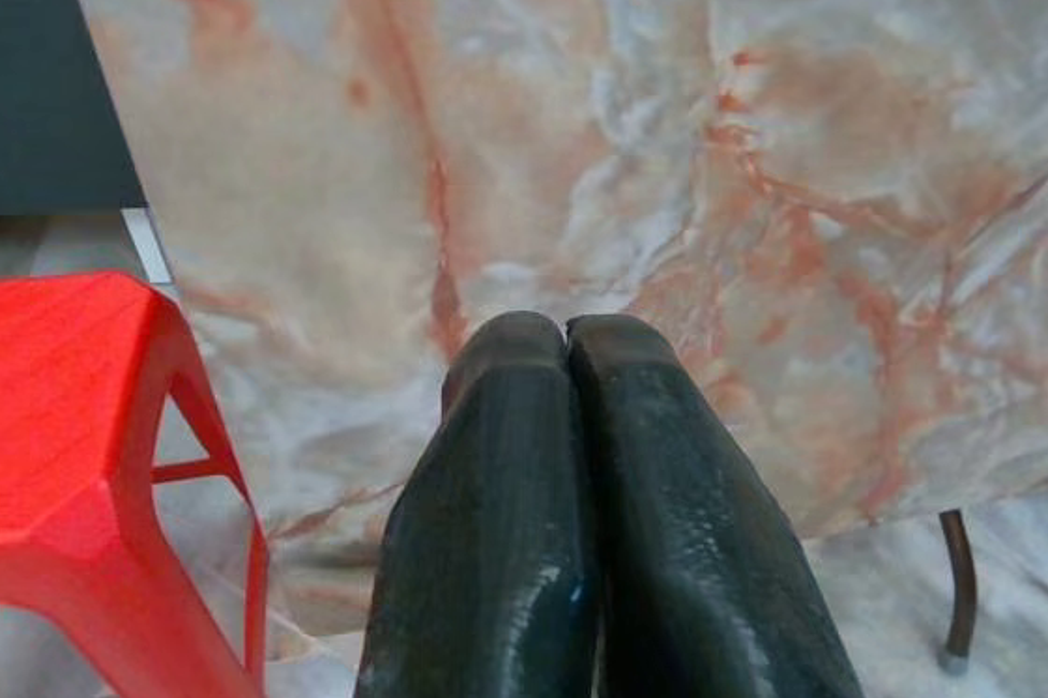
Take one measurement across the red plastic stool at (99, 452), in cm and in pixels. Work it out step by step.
True size ≈ 29.7 cm
Endpoints: (99, 276), (99, 667)
Size in the image = 667 - 276 = 391 px
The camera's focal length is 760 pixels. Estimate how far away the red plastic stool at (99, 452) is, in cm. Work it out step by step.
Distance from the camera = focal length · true size / size in the image = 760 · 29.7 / 391 = 57.7 cm
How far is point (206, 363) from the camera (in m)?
0.410
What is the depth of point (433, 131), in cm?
35.5
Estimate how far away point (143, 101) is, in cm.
31.8
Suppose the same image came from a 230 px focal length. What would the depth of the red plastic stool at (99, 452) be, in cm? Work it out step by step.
Distance from the camera = focal length · true size / size in the image = 230 · 29.7 / 391 = 17.5 cm
